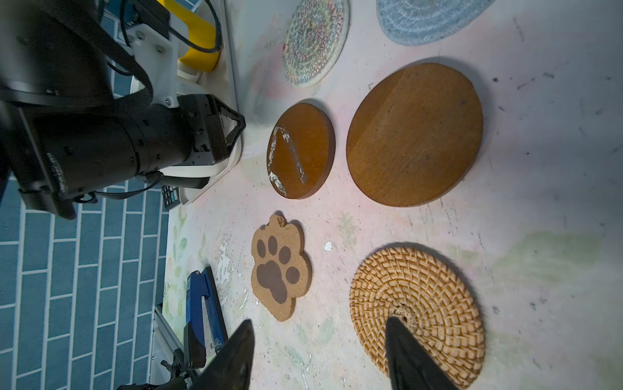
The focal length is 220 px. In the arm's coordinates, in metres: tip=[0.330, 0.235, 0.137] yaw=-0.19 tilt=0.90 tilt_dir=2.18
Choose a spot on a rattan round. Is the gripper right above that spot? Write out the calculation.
Rattan round: pixel (438, 287)
Going straight down, the gripper lands at: (410, 281)
Offset right in the picture ~ 0.021 m
Offset up in the picture ~ -0.001 m
Picture right, in the arm's axes = (cos(yaw), sin(yaw)) = (cos(-0.19), sin(-0.19)) = (0.982, -0.189)
Picture up, in the arm's axes = (-sin(yaw), cos(yaw)) = (0.189, 0.982)
Move = offset right * picture right + offset up * picture up = 0.021 * (0.982, -0.189) + (-0.001) * (0.189, 0.982) = (0.020, -0.005) m
Goal = tip + move = (0.330, 0.235) + (0.020, -0.005) = (0.350, 0.230) m
Length of the move = sqrt(0.020**2 + (-0.005)**2) = 0.021 m
Lined up (within 0.02 m)? 0.021 >= 0.02, so no
